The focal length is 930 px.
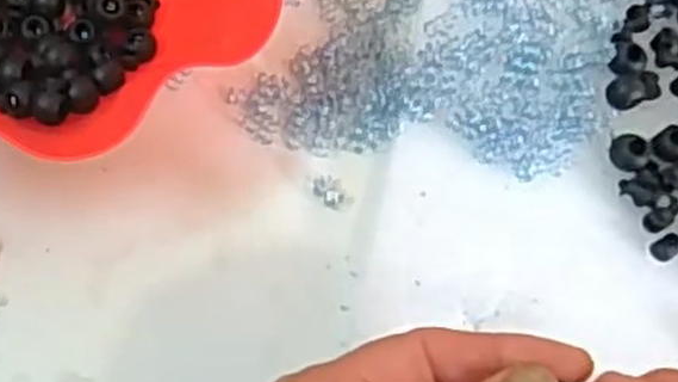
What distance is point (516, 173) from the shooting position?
407 mm

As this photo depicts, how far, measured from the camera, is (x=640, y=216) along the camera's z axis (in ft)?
1.356

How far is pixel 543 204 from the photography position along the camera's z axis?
16.01 inches

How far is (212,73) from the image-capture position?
407mm

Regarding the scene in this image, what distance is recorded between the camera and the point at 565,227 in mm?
406

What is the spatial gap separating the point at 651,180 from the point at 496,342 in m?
0.154

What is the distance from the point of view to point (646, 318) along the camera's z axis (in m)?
0.397

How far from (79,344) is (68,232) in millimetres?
46

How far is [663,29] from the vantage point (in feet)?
1.484

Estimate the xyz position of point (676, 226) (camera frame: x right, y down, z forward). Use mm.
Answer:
(133, 13, 411)

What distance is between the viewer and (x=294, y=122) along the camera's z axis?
40.5cm

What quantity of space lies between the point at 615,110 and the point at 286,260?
15.9cm

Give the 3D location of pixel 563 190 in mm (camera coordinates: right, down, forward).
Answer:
(90, -1, 411)

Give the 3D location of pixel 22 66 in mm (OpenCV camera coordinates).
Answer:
(-131, -51, 370)

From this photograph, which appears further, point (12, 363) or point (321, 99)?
point (321, 99)

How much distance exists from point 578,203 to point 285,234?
122 mm

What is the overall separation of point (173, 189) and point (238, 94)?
0.177 feet

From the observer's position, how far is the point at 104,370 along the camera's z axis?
34.7 cm
